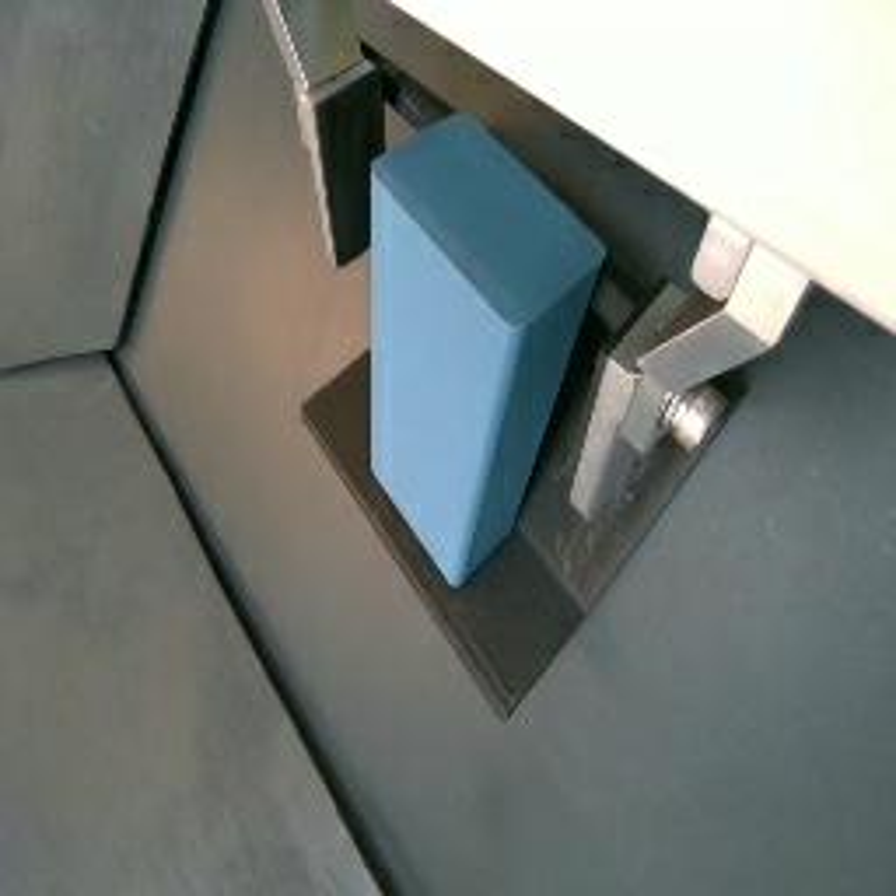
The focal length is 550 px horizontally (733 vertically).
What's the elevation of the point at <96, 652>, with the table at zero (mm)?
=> Approximately 56 mm.
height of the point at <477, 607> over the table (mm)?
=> Approximately 28 mm.
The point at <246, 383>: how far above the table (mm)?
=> Approximately 0 mm.
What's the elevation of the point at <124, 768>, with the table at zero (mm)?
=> Approximately 62 mm.
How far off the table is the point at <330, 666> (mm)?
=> Approximately 0 mm.
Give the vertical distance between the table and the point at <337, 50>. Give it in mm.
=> Approximately 85 mm.
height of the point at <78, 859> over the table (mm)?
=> Approximately 84 mm.
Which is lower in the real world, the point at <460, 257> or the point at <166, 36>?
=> The point at <166, 36>.
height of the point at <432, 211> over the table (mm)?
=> Approximately 87 mm.
